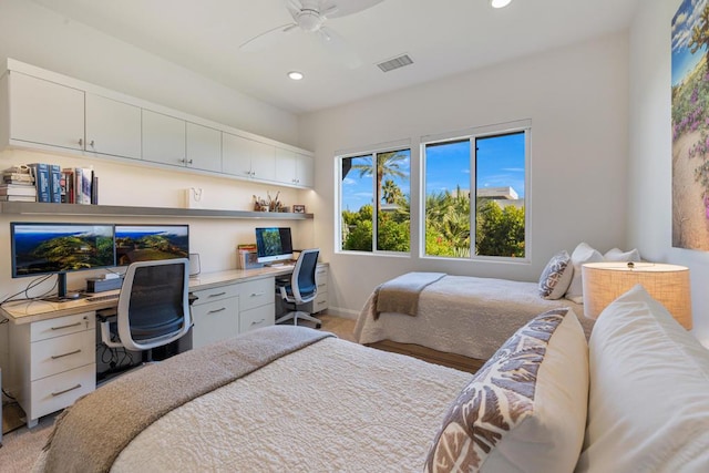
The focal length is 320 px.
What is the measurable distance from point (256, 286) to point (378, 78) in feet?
8.88

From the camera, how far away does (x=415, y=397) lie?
1171mm

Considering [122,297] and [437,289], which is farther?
[437,289]

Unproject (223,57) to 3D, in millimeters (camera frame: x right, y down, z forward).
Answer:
(-1297, -1773, 3119)

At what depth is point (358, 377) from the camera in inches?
52.3

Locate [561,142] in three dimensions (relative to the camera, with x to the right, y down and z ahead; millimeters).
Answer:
(2000, -912, 3057)

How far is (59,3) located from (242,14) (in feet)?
4.40

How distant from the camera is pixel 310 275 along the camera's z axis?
154 inches

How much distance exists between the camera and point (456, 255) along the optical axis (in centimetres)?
374

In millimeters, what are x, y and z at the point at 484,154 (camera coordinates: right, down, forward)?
(1463, -921, 3547)

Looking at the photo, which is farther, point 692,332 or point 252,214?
point 252,214

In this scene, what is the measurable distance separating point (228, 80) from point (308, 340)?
3273mm

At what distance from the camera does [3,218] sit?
2.25 m

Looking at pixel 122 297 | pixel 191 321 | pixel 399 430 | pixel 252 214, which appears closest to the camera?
pixel 399 430

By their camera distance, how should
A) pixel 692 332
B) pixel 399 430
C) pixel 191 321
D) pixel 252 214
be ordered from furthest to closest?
pixel 252 214 > pixel 191 321 > pixel 692 332 > pixel 399 430

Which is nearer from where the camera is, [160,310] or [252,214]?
[160,310]

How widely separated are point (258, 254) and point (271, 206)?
738 mm

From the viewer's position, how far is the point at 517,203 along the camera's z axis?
338cm

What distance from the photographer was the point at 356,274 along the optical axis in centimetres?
433

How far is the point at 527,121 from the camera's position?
3199 millimetres

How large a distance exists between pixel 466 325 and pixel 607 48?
2782mm

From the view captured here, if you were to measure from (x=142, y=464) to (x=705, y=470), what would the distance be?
3.93 feet

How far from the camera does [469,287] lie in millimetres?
2824
